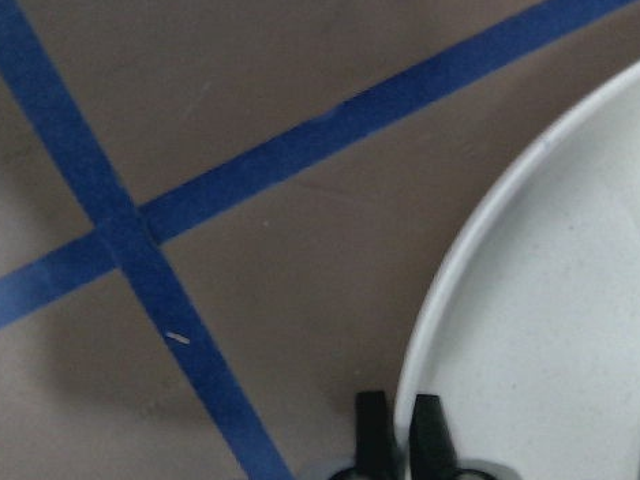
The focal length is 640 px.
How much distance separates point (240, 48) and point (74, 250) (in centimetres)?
6.3

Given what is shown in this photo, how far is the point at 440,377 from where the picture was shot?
182 millimetres

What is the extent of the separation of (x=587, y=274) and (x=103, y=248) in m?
0.13

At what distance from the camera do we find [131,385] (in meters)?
0.17

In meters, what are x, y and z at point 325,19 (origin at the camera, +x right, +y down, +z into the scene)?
(0.001, -0.053, 0.153)

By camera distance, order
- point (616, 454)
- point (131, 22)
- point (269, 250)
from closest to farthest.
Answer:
1. point (131, 22)
2. point (269, 250)
3. point (616, 454)

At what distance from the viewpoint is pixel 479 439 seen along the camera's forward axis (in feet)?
0.63

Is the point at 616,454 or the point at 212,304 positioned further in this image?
the point at 616,454

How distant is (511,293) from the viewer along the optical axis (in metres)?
0.18

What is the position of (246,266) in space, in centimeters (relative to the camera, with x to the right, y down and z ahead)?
(-1.9, 0.7, 16.6)

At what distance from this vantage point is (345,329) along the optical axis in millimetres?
177

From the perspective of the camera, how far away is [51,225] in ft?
0.50

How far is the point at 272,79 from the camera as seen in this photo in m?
0.15

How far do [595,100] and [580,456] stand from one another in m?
0.11

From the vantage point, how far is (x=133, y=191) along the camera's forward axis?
155mm

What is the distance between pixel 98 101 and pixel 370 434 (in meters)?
0.10

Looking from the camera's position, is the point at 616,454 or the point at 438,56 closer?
the point at 438,56

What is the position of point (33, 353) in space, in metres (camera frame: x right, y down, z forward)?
(-0.071, 0.028, 0.160)

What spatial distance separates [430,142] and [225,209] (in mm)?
56

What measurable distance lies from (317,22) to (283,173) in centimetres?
3.8

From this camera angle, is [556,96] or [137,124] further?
[556,96]

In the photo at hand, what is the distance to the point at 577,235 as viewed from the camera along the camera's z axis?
179mm

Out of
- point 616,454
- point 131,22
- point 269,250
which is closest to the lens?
point 131,22
